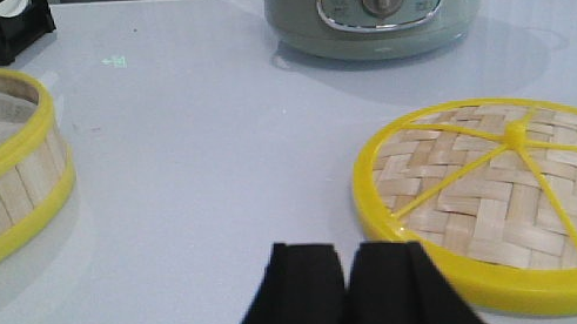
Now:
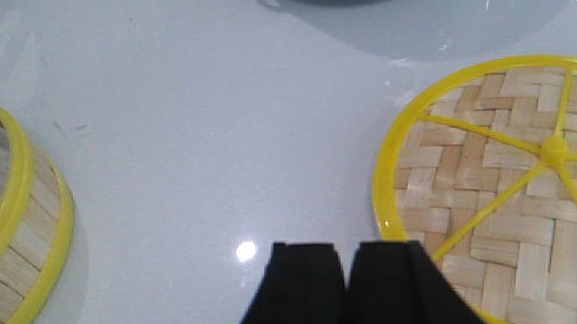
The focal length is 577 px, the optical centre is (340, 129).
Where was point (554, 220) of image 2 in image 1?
[512, 183]
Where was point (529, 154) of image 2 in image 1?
[493, 142]
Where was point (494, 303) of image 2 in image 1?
[455, 242]
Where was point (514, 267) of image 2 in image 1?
[474, 215]
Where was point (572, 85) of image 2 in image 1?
[536, 112]
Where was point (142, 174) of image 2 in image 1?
[144, 161]
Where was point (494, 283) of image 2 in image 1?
[455, 228]
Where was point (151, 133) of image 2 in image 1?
[158, 136]
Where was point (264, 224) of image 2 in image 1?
[250, 199]
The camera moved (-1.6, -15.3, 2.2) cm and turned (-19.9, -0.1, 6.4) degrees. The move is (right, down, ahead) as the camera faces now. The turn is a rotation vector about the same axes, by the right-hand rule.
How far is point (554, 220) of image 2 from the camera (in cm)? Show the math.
Same point in image 1: (512, 183)
Lens distortion: small
Without the rotation = (512, 183) rotated by (19.9, 0.1, -6.4) degrees = (513, -41)
Parallax in y = -41 − 220 = -261 px
Pixels from centre = -41 − 129 = -170 px
Depth = (focal length × move down − pixels from centre × move ahead) / parallax = (577 × (-15.3) − (-170) × 2.2) / (-261) = (-8828.1 − (-374)) / (-261) = -8454.1 / (-261) = 32.4 cm
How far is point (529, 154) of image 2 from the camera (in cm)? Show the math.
Same point in image 1: (493, 142)
Lens distortion: small
Without the rotation = (493, 142) rotated by (19.9, 0.1, -6.4) degrees = (492, -84)
Parallax in y = -84 − 154 = -238 px
Pixels from centre = -84 − 129 = -213 px
Depth = (focal length × move down − pixels from centre × move ahead) / parallax = (577 × (-15.3) − (-213) × 2.2) / (-238) = (-8828.1 − (-468.6)) / (-238) = -8359.5 / (-238) = 35.1 cm
